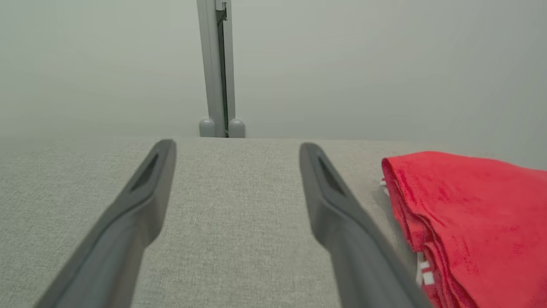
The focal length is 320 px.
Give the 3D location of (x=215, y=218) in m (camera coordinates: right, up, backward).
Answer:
(-0.056, -0.062, -0.305)

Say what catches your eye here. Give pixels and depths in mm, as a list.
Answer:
- garment [512,246]: 231 mm

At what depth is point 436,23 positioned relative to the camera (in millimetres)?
606

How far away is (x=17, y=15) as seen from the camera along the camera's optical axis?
60.4 centimetres

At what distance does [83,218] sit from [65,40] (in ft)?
1.764

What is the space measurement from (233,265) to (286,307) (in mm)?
54

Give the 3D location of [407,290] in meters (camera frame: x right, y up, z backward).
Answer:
(0.026, -0.027, -0.066)

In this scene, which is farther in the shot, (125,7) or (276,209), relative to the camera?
(125,7)

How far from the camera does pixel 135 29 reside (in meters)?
0.621

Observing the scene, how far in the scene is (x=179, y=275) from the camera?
0.826 feet

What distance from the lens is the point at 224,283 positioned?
0.814 ft

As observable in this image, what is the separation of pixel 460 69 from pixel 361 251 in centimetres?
70.6

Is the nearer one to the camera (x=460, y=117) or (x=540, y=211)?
(x=540, y=211)

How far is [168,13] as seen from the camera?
604 millimetres

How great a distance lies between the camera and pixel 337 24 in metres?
0.613

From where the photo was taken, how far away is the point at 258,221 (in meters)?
0.305

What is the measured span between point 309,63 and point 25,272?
579 mm
